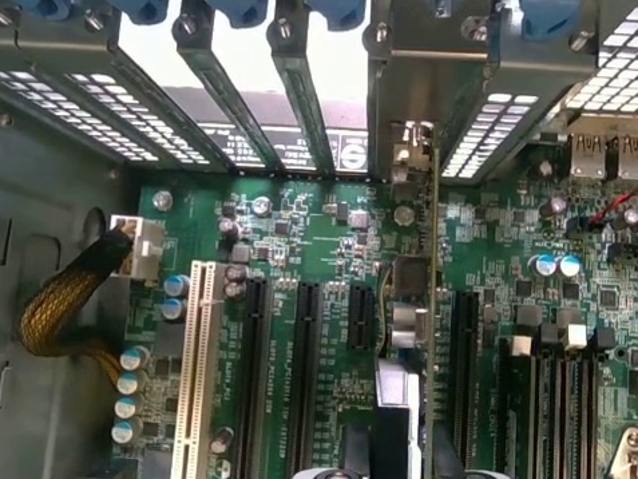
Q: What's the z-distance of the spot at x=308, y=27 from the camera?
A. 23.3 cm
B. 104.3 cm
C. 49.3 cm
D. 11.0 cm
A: D.
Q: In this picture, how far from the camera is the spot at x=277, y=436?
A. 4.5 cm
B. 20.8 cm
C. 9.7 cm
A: B.
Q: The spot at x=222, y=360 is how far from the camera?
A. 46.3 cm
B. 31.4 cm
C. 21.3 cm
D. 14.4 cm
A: C.
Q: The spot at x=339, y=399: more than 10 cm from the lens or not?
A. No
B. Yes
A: B.
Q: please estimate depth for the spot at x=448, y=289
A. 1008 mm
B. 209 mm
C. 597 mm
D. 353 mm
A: B.
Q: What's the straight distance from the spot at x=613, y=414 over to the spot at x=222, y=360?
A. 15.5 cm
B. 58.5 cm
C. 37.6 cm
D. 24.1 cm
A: A.
